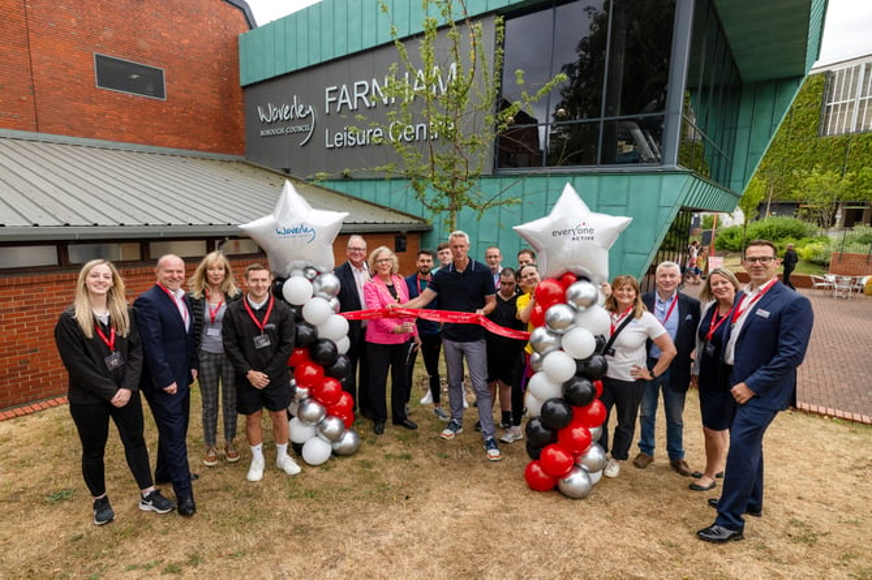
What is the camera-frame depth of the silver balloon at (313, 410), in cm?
436.3
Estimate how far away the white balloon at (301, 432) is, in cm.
436.9
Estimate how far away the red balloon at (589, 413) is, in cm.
382.2
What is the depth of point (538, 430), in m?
3.881
